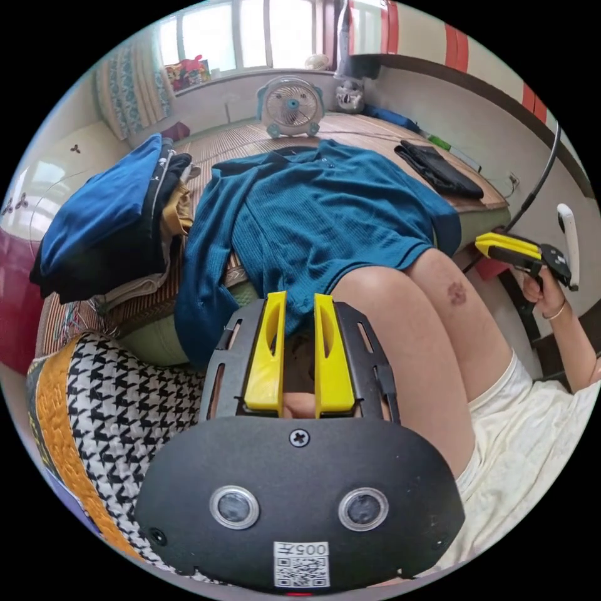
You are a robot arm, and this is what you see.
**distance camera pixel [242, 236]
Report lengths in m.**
around 0.31 m

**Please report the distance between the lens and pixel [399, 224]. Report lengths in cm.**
around 34 cm

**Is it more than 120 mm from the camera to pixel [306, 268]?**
yes

